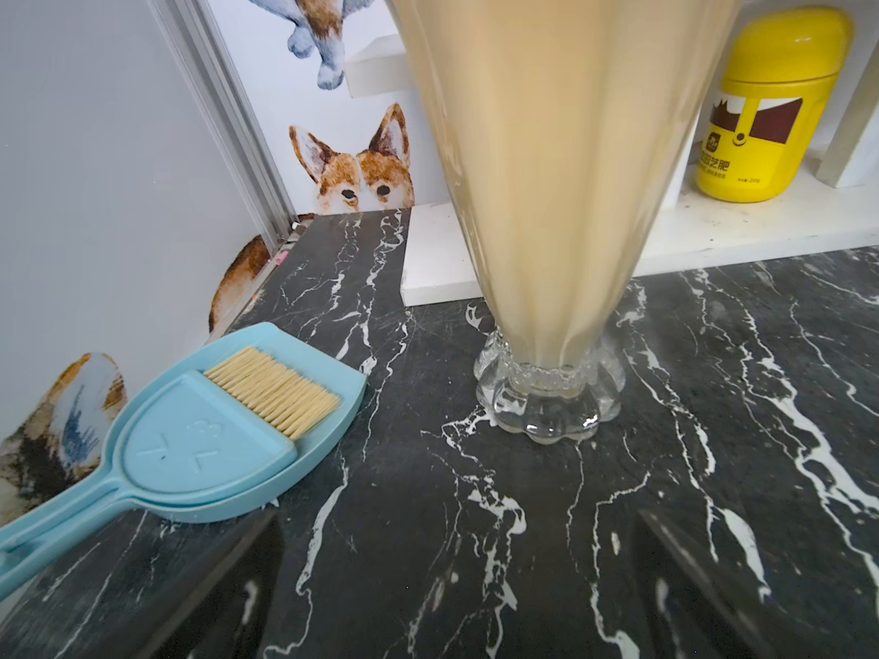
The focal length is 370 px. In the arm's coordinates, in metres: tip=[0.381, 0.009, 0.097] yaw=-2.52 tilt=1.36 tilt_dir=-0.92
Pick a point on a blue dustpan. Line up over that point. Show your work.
Blue dustpan: at (216, 440)
Spot straight below the gripper: (485, 629)
Gap right in the image ≈ -0.147 m
Gap up in the image ≈ 0.081 m
Image right, in the arm's axes = (cos(yaw), sin(yaw)) = (cos(-2.52), sin(-2.52)) = (-0.813, -0.582)
Image up, in the arm's axes = (-sin(yaw), cos(yaw)) = (0.582, -0.813)
Move = gap right × image right + gap up × image up = -0.147 × (-0.813, -0.582) + 0.081 × (0.582, -0.813) = (0.167, 0.020) m
Target = tip + move = (0.381, 0.009) + (0.167, 0.020) = (0.548, 0.029) m
Length of the move = √(0.167² + 0.020²) = 0.168 m
Already lined up (within 0.02 m)? 0.168 ≥ 0.02, so no
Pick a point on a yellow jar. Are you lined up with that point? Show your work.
Yellow jar: at (765, 110)
Spot straight below the gripper: (485, 629)
Gap right in the image ≈ 0.235 m
Gap up in the image ≈ 0.268 m
Image right, in the arm's axes = (cos(yaw), sin(yaw)) = (cos(-2.52), sin(-2.52)) = (-0.813, -0.582)
Image up, in the arm's axes = (-sin(yaw), cos(yaw)) = (0.582, -0.813)
Move = gap right × image right + gap up × image up = 0.235 × (-0.813, -0.582) + 0.268 × (0.582, -0.813) = (-0.035, -0.355) m
Target = tip + move = (0.381, 0.009) + (-0.035, -0.355) = (0.346, -0.346) m
Length of the move = √((-0.035)² + (-0.355)²) = 0.357 m
Lined up (within 0.02 m)? 0.357 ≥ 0.02, so no
